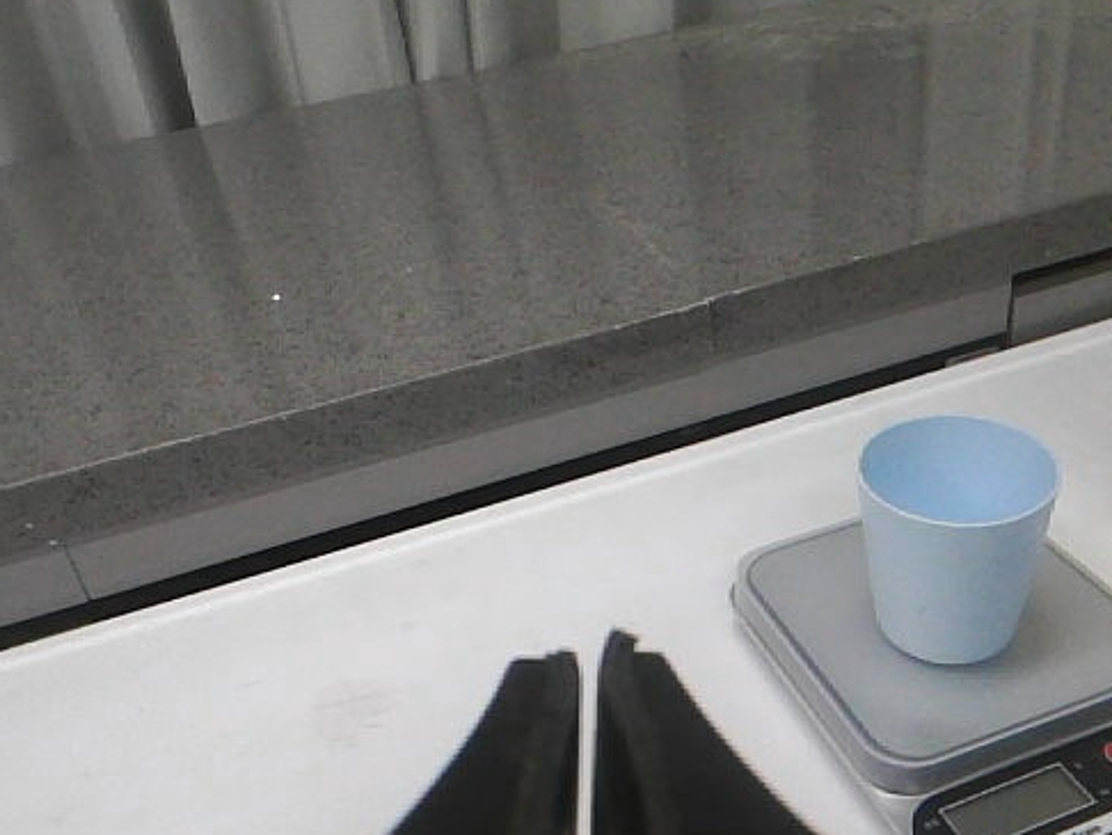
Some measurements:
(1) How far back from the lens is the cup in centimetres?
Solution: approx. 47.5 centimeters
(2) How long does the cup measure from end to end in centimetres?
Solution: approx. 10.0 centimeters
(3) What's the camera's distance to the scale in centimetres?
Solution: approx. 43.6 centimeters
